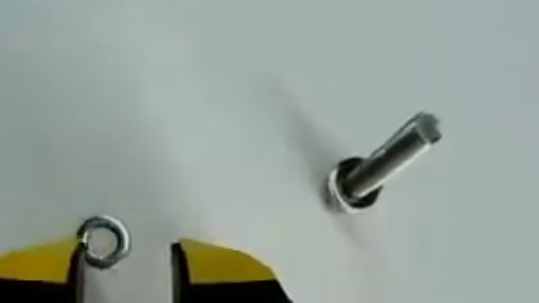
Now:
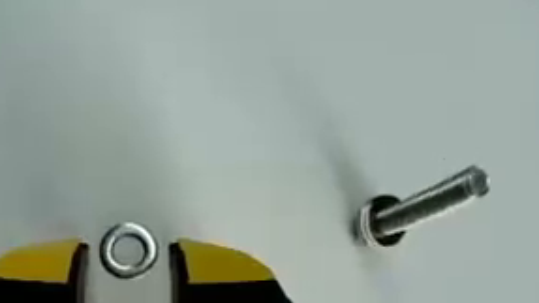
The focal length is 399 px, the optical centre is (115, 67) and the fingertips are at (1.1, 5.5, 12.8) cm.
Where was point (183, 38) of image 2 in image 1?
[137, 36]
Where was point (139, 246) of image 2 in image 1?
[112, 236]
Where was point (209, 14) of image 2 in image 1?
[160, 9]
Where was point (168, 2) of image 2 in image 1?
[120, 5]
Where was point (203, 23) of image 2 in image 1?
[155, 19]
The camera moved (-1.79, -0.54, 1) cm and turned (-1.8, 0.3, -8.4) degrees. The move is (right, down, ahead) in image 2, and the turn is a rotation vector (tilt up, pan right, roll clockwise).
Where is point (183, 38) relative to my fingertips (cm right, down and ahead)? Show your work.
In image 1: (137, 36)
Lens distortion: small
Without the rotation = (137, 36) rotated by (1.8, -0.3, 8.4) degrees = (140, 27)
Disparity in x = 140 - 183 = -43 px
Pixels from centre = 140 - 115 = 25 px
Depth = (focal length · move right - pixels from centre · move ahead) / disparity = (399 · (-1.79) - 25 · 1) / (-43) = (-714.21 - 25) / (-43) = -739.21 / (-43) = 17.2 cm
Right of the camera = (x - centre x) · depth / focal length = (183 - 115) · 17.2 / 399 = 2.9 cm
Down from the camera = (y - centre y) · depth / focal length = (38 - 67) · 17.2 / 399 = -1.3 cm
From the fingertips = (right, down, depth) - fingertips = (2.9, -1.3, 17.2) - (1.1, 5.5, 12.8) = (1.8, -6.8, 4.4) cm
Between the fingers? no
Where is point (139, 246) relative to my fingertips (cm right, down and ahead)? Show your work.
In image 1: (112, 236)
Lens distortion: too large to triangulate
Depth ≈ 12.2 cm
Right of the camera ≈ 0.8 cm
Down from the camera ≈ 5.9 cm
From the fingertips = (right, down, depth) - fingertips = (0.8, 5.9, 12.2) - (1.1, 5.5, 12.8) = (-0.3, 0.4, -0.6) cm
Between the fingers? yes
